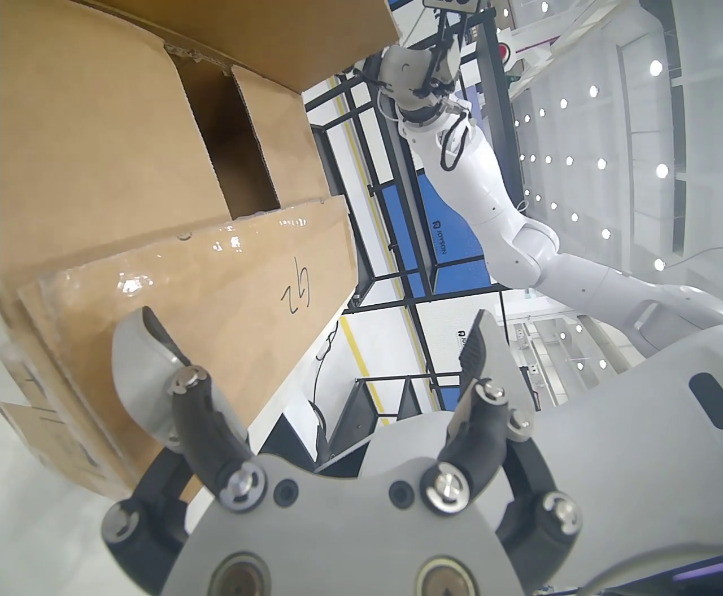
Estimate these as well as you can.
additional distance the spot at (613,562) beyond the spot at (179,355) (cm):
13
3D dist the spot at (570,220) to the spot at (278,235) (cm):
546
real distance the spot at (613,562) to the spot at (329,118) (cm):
278
